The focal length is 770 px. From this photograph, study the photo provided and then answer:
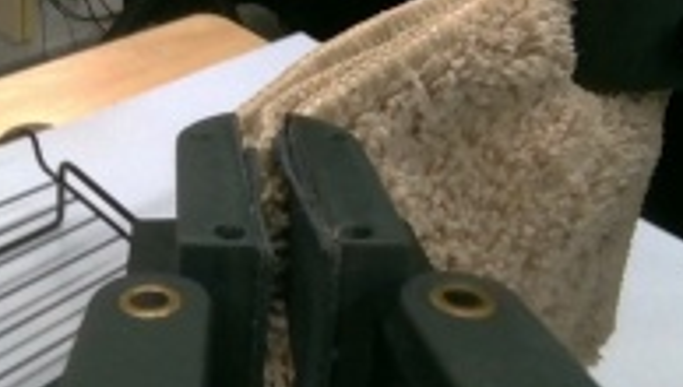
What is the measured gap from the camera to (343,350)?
0.07 meters

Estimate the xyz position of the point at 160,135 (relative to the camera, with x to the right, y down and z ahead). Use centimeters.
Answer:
(-11.8, -3.8, 48.9)

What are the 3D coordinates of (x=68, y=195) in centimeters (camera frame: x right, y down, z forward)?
(-15.6, 0.2, 42.1)

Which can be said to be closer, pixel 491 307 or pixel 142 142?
pixel 491 307

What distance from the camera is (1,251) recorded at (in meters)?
0.38

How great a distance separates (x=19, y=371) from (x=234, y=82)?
0.963 feet

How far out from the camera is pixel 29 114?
50.1 centimetres

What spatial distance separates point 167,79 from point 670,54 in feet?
1.51

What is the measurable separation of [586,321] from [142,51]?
493 millimetres

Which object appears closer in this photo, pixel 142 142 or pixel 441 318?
pixel 441 318

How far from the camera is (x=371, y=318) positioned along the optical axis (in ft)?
0.22

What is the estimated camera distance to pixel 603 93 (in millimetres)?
169

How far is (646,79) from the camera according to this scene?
167mm

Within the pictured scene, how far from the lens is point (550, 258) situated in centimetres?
16.7

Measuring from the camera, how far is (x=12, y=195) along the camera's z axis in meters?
0.41

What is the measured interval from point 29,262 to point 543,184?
29.5 centimetres

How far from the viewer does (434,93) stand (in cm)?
13.0

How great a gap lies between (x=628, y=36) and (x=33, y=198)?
1.118ft

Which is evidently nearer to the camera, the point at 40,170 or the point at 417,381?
the point at 417,381

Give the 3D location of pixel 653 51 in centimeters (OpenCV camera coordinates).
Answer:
(6.0, -2.9, 16.5)

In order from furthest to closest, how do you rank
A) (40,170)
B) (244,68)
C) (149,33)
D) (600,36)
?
(149,33), (244,68), (40,170), (600,36)

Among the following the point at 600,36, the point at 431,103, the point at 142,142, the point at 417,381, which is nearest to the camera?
the point at 417,381

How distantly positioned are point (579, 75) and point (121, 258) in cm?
28.7
